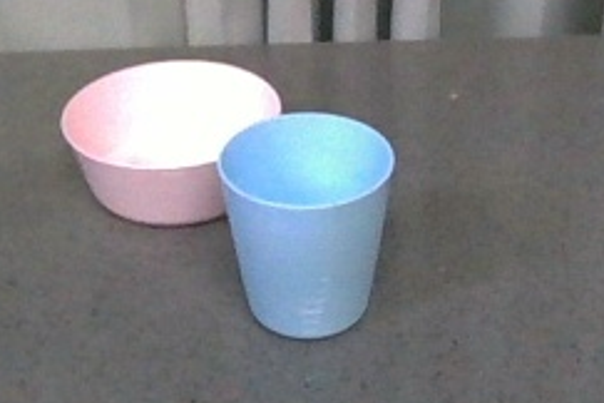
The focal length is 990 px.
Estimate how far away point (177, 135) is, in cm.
58.6
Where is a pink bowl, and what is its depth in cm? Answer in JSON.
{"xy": [147, 130], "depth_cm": 58.2}
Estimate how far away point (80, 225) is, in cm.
52.3
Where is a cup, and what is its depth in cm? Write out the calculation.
Pixel: (306, 177)
Endpoints: (306, 113), (306, 337)
Span in the image = 337 - 113 = 224 px
Actual span ≈ 10.2 cm
Depth = focal length · actual span / span in the image = 990 · 10.2 / 224 = 45.1 cm
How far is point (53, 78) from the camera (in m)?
0.664
